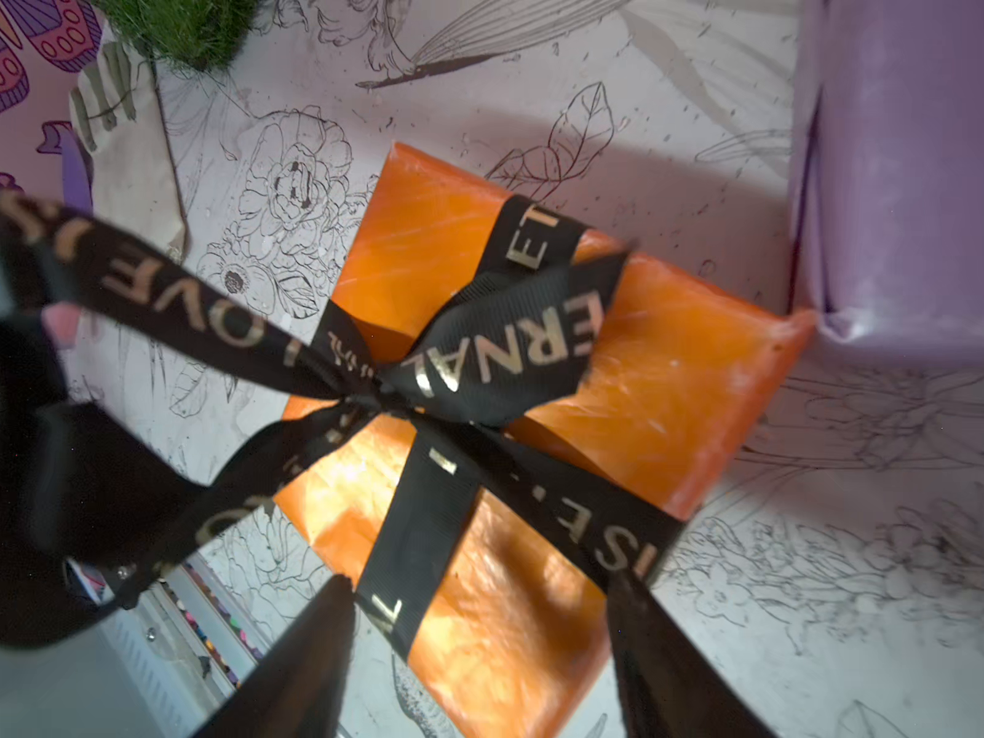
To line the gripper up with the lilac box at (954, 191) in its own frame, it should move 3.5 in to the right and 3.1 in up.
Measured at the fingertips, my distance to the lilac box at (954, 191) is 4.8 in.
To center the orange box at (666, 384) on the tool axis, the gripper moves 1.7 in to the right and 1.6 in up.
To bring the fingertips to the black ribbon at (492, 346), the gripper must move 0.1 in to the right, 2.0 in up and 0.7 in forward.
